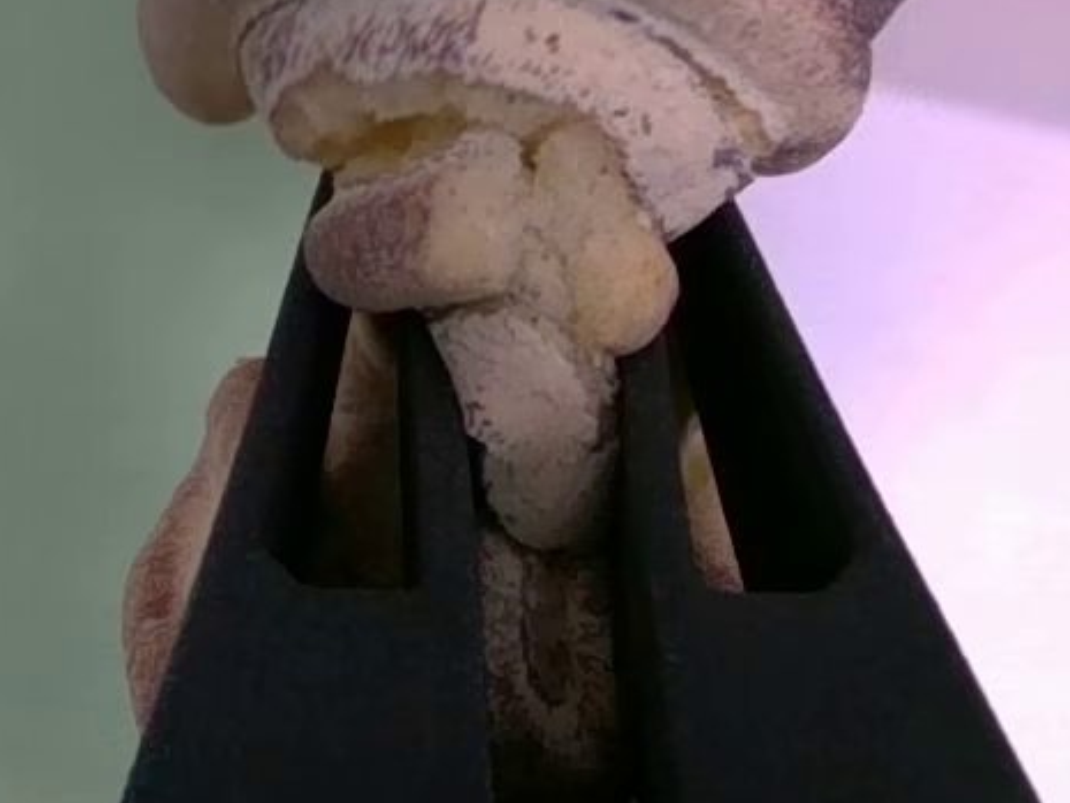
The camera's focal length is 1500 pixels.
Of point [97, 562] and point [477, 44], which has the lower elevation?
point [97, 562]
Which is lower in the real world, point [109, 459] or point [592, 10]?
point [109, 459]
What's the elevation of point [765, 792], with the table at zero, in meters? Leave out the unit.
0.197
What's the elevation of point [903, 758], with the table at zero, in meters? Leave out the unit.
0.196
